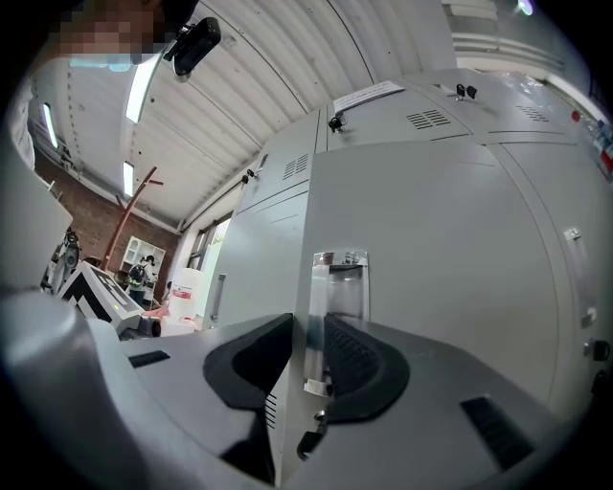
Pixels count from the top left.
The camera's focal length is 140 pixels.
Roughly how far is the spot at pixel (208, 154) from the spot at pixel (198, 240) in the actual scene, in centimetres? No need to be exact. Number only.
224

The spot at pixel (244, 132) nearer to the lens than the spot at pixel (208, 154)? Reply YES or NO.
YES

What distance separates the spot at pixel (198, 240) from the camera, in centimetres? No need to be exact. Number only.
305

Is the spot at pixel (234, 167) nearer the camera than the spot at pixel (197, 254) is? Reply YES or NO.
YES

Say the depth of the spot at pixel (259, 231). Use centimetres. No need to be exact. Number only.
29

